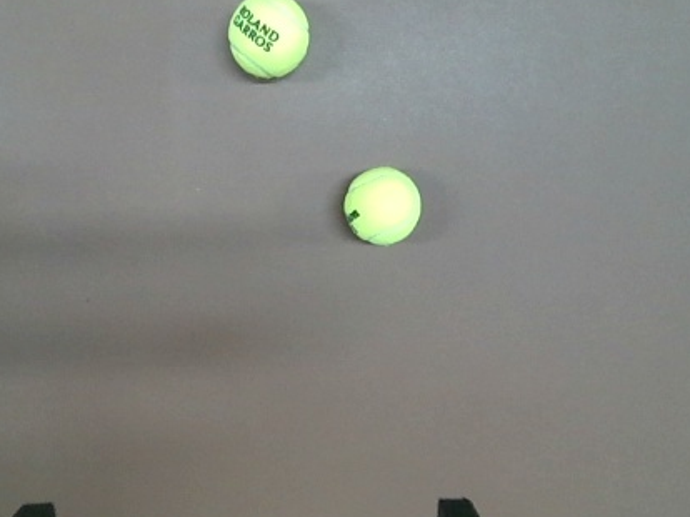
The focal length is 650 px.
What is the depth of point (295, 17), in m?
0.521
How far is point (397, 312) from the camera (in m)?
0.627
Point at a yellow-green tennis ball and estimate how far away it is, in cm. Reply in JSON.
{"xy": [270, 24], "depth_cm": 51.6}
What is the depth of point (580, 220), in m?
0.604
